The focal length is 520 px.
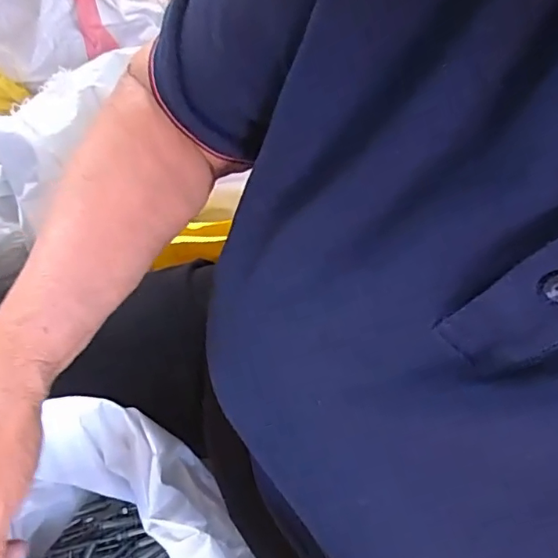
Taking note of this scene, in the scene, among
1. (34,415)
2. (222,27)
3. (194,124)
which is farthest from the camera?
(194,124)

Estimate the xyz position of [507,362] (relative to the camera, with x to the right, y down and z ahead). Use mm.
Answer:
(83, 33, 206)

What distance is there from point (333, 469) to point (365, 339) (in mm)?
79

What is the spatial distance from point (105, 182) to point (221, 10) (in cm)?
11.3

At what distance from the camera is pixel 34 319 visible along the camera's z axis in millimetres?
263

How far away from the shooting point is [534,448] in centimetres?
20.8

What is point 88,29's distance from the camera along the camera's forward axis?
778 mm

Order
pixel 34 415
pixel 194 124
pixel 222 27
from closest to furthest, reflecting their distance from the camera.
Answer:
pixel 34 415, pixel 222 27, pixel 194 124

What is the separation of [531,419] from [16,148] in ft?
2.17

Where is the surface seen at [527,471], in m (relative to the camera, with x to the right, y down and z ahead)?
(0.095, 0.077, 0.212)

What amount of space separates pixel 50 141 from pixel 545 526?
65.5cm

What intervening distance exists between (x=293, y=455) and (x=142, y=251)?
6.09 inches

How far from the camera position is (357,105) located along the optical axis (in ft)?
0.77

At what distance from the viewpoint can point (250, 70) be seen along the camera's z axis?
280 millimetres

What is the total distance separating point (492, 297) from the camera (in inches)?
7.90

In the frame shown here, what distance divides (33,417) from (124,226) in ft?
0.42

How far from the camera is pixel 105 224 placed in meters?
0.31

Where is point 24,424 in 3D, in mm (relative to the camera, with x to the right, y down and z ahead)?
(-128, 73, 239)

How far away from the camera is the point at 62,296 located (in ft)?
0.92

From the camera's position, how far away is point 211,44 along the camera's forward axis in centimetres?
29.2

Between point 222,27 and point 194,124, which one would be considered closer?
point 222,27
